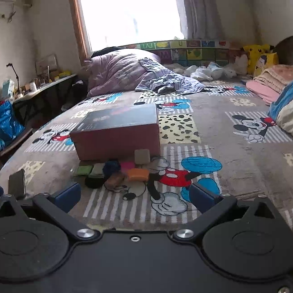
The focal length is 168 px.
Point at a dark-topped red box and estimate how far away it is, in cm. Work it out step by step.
Position in the image: (118, 133)
Opposite edges: (70, 137), (159, 129)
Size in the image = √((159 − 70)² + (137 − 129)²) = 89 px
Real size ≈ 27.9 cm
Depth = focal length × real size ÷ size in the image = 168 × 27.9 ÷ 89 = 52.7 cm
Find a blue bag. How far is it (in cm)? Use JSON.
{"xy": [6, 124], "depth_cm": 111.4}
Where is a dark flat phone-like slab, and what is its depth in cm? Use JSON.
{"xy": [17, 184], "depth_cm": 48.7}
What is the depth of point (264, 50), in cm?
118.2
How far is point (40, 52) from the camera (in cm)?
186.1
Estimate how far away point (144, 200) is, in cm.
39.0
